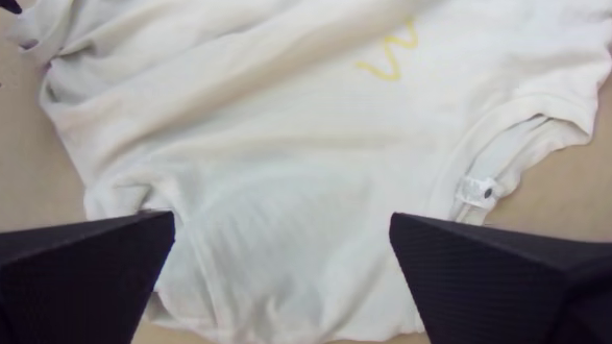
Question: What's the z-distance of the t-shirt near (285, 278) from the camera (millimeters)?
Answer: 227 mm

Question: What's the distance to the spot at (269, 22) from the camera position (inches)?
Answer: 9.9 in

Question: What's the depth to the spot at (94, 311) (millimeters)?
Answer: 64 mm

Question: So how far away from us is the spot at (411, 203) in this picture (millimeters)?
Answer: 221 mm

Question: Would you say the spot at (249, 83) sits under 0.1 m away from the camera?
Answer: No

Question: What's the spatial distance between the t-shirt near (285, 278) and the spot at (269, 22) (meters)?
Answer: 0.184 m

